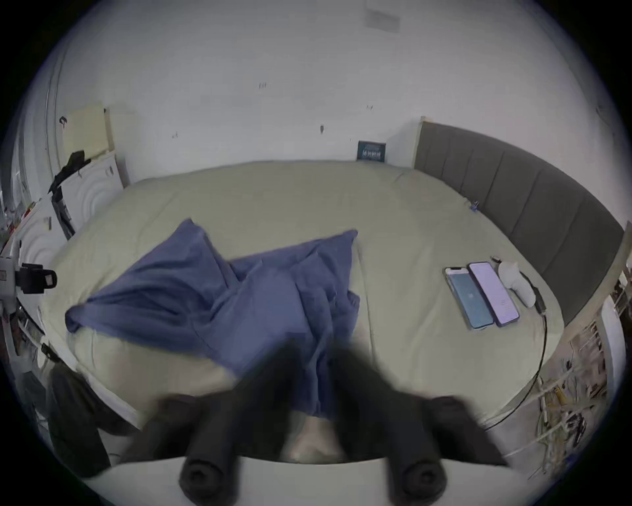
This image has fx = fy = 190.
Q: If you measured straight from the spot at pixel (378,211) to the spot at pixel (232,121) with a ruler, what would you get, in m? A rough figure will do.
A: 0.99 m
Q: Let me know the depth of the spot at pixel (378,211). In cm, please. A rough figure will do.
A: 53 cm
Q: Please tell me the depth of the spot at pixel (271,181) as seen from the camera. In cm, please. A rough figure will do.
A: 77 cm
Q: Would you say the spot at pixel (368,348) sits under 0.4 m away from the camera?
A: yes
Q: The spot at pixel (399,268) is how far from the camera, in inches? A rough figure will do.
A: 13 in
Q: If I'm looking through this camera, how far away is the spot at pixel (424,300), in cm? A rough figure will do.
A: 28 cm
